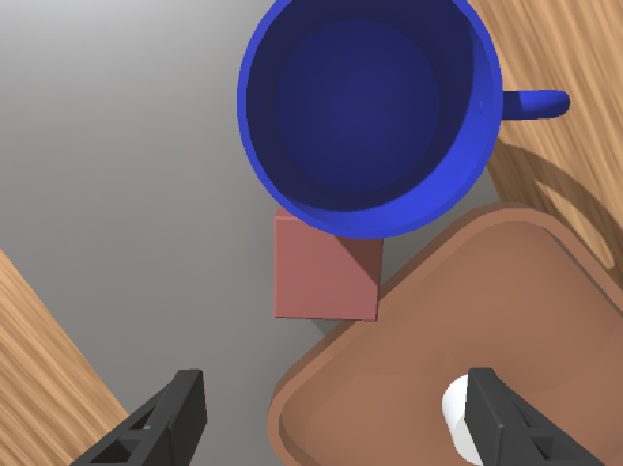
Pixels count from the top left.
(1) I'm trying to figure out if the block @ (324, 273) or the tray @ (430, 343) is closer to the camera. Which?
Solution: the block
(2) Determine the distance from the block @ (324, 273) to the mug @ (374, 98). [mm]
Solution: about 90 millimeters
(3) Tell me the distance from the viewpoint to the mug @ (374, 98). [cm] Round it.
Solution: about 24 centimeters
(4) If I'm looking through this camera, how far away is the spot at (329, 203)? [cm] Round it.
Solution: about 21 centimeters
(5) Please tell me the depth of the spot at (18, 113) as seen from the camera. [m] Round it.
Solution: about 0.25 meters
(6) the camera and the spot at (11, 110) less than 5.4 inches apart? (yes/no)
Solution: no
